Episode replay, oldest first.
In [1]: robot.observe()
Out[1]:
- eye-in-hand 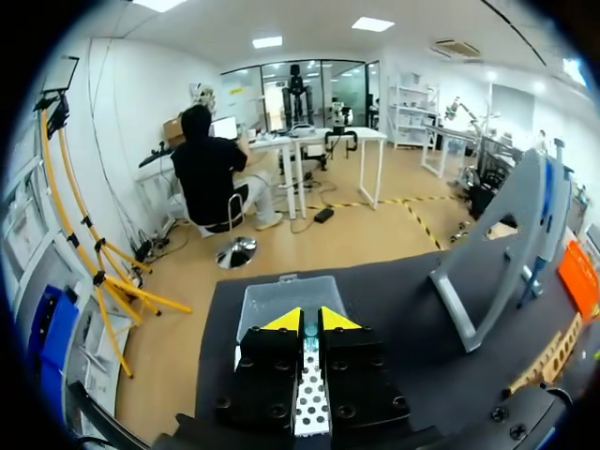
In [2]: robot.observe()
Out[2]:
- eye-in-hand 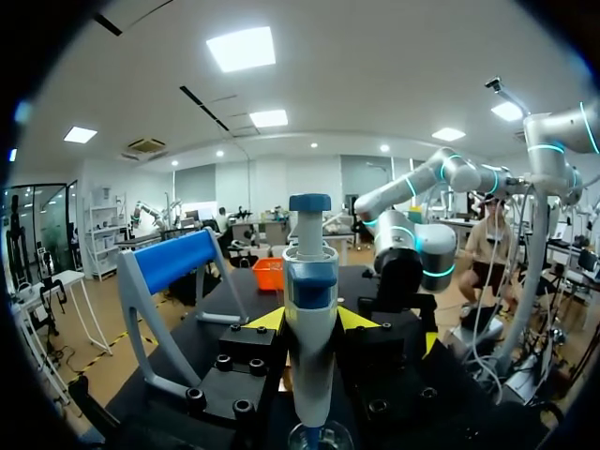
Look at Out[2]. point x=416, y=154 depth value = 16 ft
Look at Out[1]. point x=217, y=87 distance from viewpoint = 11 ft
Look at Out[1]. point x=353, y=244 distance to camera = 5 ft
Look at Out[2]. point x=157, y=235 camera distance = 9 ft
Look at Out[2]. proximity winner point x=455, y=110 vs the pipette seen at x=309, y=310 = the pipette seen at x=309, y=310
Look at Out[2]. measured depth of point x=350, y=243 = 16 ft
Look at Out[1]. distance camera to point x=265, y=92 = 14 ft
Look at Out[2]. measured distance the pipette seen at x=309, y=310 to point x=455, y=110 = 12 ft
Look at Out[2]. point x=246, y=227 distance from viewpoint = 13 ft
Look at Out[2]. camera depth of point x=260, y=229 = 14 ft
